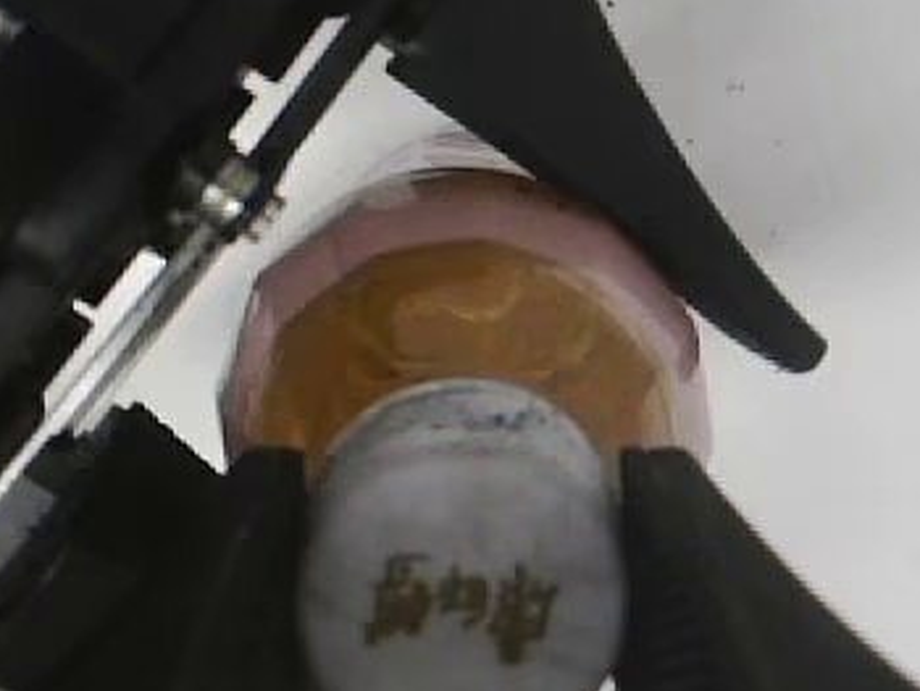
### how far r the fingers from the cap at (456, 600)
The cap at (456, 600) is 0.016 meters away.

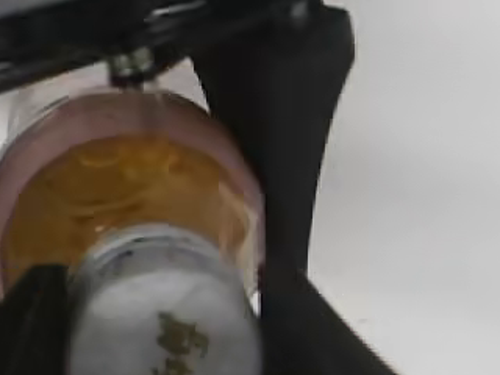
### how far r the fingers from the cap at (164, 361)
The cap at (164, 361) is 0.019 meters away.

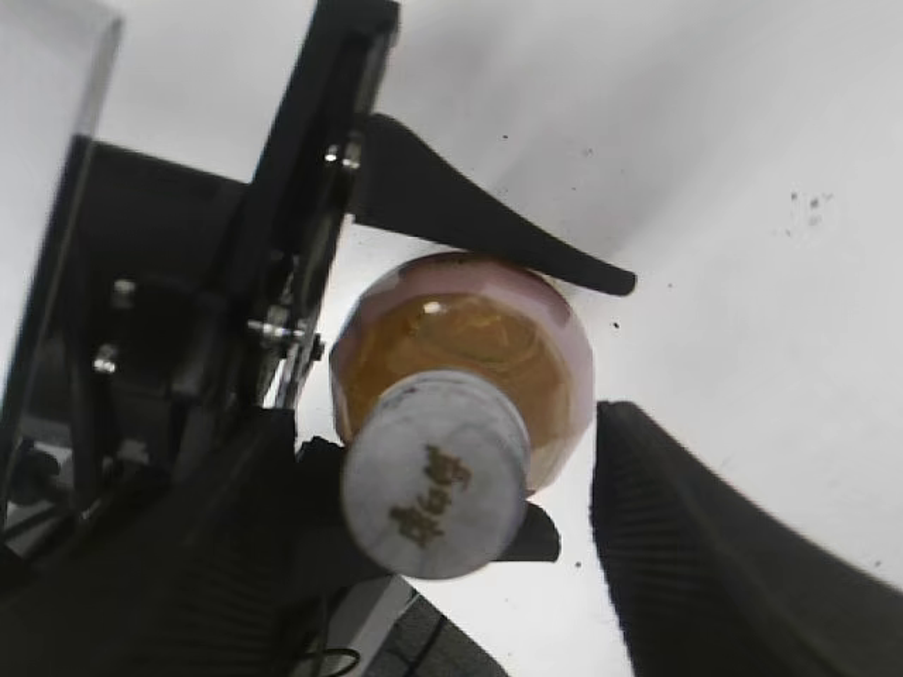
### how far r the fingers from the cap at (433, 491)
The cap at (433, 491) is 0.018 meters away.

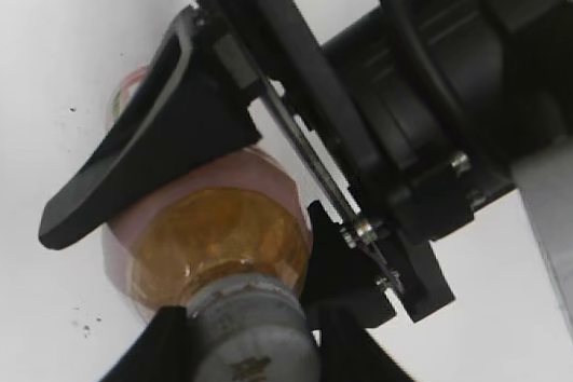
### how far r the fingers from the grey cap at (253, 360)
The grey cap at (253, 360) is 0.016 meters away.

